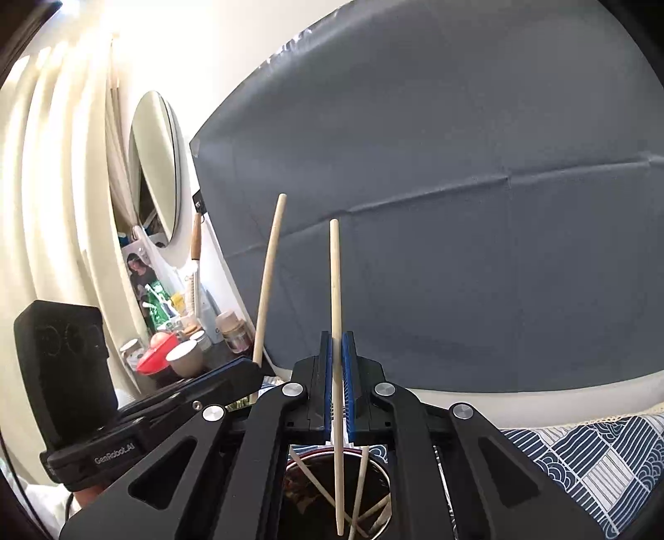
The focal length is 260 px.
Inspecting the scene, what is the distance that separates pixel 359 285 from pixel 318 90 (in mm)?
293

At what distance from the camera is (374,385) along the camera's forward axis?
3.12 inches

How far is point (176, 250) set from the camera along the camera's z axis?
2.506ft

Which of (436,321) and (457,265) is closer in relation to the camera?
(457,265)

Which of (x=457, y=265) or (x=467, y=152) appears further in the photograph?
(x=457, y=265)

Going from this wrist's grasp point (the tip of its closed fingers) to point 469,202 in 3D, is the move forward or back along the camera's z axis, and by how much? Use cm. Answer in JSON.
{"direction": "forward", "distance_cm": 11.6}

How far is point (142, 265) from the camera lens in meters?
0.952

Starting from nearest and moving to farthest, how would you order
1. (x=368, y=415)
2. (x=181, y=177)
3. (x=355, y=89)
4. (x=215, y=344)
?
(x=368, y=415) → (x=355, y=89) → (x=181, y=177) → (x=215, y=344)

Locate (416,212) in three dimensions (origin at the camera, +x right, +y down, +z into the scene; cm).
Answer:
(10.3, -7.6, 28.7)

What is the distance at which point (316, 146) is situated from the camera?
327mm

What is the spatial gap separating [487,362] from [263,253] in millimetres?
434

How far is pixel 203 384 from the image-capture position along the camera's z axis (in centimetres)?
11.3

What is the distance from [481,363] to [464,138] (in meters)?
0.298

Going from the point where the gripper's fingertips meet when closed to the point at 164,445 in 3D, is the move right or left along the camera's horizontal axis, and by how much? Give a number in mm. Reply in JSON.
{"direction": "left", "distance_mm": 47}

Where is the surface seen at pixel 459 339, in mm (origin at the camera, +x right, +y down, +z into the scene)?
(179, 87, 317)

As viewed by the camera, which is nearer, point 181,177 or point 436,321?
point 436,321

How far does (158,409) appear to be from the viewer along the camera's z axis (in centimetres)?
8.8

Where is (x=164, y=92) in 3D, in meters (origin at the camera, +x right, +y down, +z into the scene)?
(-0.519, -0.574, 0.510)

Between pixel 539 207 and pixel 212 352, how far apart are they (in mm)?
797

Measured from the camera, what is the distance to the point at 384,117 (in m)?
0.260

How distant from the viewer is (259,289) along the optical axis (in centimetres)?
54.5

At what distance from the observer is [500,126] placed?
0.189m

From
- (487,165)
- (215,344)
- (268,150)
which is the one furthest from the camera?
(215,344)

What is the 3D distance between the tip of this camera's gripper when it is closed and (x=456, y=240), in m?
0.219

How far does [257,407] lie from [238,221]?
18.98 inches

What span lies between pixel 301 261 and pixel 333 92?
0.273 m

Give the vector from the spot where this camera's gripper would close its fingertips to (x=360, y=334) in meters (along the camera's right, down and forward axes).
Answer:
(0.049, 0.061, 0.290)
